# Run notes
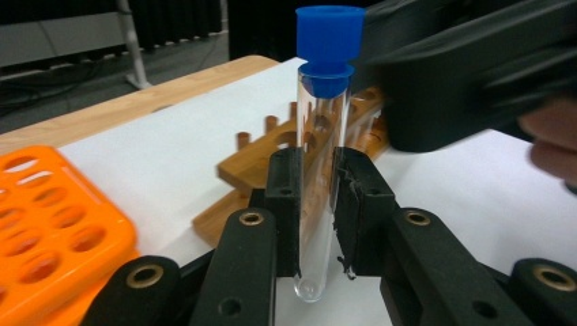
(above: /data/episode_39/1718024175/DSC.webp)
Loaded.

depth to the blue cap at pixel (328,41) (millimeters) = 57
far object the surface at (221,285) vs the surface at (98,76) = surface at (98,76)
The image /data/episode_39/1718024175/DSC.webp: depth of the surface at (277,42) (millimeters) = 1366
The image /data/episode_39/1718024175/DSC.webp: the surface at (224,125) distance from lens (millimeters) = 339
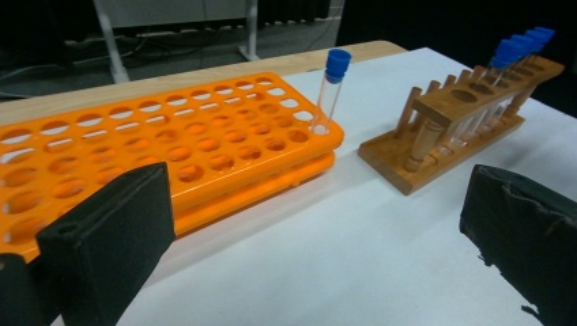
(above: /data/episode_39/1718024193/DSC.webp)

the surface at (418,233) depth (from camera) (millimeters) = 244
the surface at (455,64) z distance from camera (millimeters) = 527
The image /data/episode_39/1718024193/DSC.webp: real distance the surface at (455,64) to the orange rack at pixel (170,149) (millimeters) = 523
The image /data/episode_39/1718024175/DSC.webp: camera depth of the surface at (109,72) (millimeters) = 1790
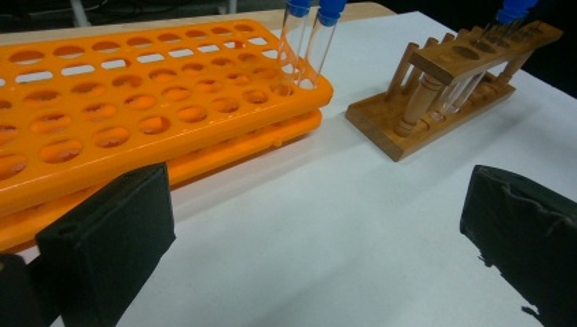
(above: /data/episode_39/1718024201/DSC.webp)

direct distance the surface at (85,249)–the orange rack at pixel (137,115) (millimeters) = 132
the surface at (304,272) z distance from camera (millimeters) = 175
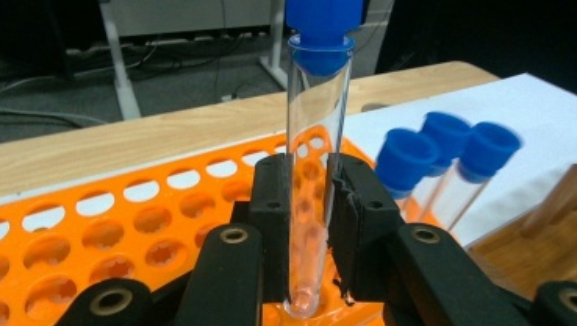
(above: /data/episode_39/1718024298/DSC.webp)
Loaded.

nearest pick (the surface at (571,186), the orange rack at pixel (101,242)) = orange rack at pixel (101,242)
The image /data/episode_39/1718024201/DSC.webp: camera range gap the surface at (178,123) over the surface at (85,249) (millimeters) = 116
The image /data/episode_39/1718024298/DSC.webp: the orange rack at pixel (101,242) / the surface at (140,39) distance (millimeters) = 1986
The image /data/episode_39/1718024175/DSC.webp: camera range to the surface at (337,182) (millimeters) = 85
